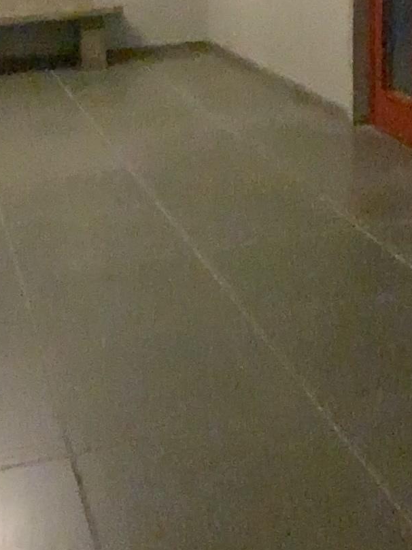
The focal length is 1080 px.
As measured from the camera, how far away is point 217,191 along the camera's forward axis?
480 cm

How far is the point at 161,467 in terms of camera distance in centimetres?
271

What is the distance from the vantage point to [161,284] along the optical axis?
12.6ft

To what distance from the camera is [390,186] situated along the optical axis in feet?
15.5

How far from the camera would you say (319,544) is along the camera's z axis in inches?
94.2

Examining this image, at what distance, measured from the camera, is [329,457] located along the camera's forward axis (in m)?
2.73

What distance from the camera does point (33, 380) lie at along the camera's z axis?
10.5 ft

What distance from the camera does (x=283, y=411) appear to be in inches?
116
